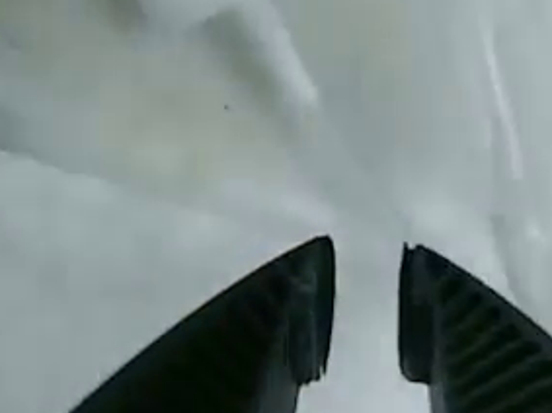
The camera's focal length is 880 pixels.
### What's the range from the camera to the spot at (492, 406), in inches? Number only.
3.9

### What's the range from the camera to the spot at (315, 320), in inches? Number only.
5.0

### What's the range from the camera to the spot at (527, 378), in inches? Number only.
4.1

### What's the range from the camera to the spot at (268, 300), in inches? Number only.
4.9

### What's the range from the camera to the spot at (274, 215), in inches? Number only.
5.8

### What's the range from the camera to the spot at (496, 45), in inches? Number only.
5.3

